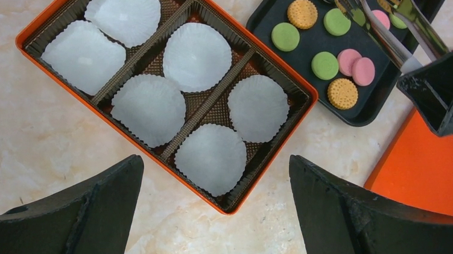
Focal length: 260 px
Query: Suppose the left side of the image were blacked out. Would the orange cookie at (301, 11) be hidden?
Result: no
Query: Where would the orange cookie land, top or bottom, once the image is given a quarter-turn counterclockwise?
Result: top
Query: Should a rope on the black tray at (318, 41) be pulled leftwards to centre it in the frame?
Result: yes
